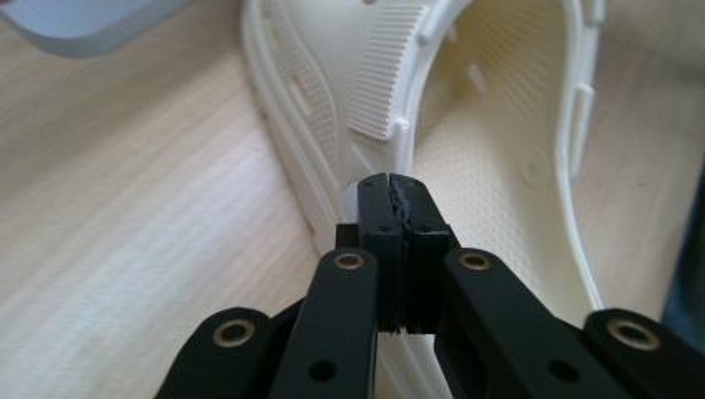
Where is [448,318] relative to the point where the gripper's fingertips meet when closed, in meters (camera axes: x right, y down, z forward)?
(0.011, 0.024, -0.034)

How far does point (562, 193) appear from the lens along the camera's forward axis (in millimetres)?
171

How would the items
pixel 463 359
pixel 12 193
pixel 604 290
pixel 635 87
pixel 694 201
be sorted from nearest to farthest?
1. pixel 463 359
2. pixel 12 193
3. pixel 604 290
4. pixel 694 201
5. pixel 635 87

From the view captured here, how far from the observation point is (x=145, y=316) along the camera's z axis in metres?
0.135

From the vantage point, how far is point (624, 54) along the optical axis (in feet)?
0.905

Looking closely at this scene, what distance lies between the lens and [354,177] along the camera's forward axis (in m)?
0.133

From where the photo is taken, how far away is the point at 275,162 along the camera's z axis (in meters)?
0.170

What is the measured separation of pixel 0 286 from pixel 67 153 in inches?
2.12

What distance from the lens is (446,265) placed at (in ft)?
0.245

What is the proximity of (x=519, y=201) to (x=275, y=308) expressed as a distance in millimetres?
129

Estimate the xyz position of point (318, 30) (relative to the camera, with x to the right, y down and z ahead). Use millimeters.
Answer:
(-14, -67, 143)

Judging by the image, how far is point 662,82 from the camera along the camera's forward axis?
277mm

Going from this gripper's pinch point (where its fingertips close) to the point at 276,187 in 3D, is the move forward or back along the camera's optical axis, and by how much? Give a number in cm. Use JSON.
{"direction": "forward", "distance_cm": 5.5}

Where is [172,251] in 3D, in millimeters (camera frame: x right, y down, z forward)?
(-73, 21, 145)

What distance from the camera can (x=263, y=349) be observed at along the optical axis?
0.187ft

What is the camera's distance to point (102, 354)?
128 millimetres

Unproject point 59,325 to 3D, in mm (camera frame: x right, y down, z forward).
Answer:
(-105, 45, 127)

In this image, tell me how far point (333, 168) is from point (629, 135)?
0.741 ft

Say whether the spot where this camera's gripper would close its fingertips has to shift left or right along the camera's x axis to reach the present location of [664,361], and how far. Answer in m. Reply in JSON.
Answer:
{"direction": "right", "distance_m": 0.036}

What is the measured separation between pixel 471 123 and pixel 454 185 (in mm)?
35

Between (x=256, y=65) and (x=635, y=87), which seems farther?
(x=635, y=87)

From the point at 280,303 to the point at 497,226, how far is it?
0.113 meters

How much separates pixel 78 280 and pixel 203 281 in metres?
0.044

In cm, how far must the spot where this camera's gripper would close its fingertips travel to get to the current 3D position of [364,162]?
2.2

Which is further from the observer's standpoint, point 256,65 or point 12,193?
point 256,65

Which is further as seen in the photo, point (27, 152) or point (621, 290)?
point (621, 290)

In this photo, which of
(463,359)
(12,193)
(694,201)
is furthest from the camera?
(694,201)
